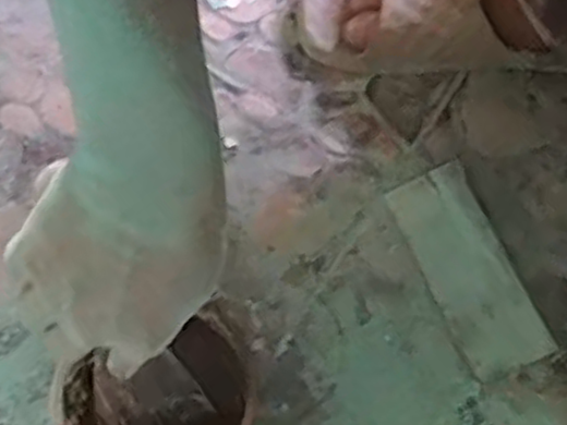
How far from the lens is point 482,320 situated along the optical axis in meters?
0.51

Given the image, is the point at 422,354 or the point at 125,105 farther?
the point at 422,354

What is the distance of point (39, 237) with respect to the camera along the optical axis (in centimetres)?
31.1

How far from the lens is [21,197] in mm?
538

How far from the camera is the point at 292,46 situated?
1.935 feet

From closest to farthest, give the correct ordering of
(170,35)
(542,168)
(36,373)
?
1. (170,35)
2. (36,373)
3. (542,168)

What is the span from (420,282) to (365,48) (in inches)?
6.82

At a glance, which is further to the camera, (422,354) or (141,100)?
(422,354)

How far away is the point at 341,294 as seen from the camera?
0.52 meters

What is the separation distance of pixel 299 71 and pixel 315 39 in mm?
28

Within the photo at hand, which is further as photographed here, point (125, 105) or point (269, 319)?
point (269, 319)

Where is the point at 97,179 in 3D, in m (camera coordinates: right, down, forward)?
(-0.070, -0.013, 0.292)

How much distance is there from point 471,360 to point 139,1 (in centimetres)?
33.4

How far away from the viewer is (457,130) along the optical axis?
56.9cm

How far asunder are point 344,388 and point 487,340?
98 millimetres

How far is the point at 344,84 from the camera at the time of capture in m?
0.58

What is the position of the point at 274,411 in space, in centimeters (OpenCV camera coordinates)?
(-0.6, 12.3, 48.9)

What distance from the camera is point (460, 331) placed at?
50.8 cm

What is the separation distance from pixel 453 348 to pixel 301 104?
203 millimetres

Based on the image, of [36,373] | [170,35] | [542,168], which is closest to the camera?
[170,35]

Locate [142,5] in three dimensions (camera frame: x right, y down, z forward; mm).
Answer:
(-50, -73, 270)

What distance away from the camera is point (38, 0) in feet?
1.96

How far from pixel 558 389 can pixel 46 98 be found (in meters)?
0.41
